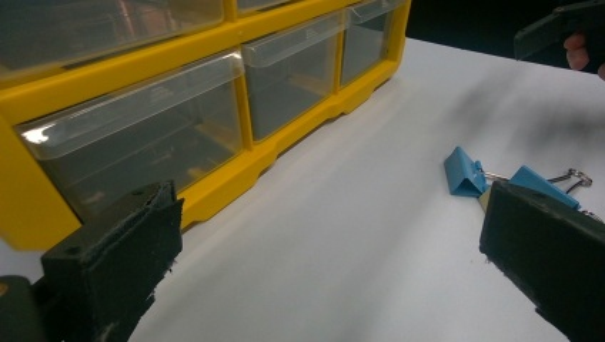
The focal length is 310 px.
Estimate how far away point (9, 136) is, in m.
0.11
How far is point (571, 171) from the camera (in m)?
0.26
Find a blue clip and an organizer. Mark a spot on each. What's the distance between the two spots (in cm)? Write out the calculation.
Blue clip: pixel (467, 181), depth ≈ 25.1 cm
Organizer: pixel (219, 131), depth ≈ 21.5 cm
Offset in the image plane ≈ 19.5 cm
Depth offset = 25.1 − 21.5 = 3.6 cm
Total distance = √(offset in the image plane² + depth offset²) = √(19.5² + 3.6²) = 19.8 cm
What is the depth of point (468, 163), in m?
0.25
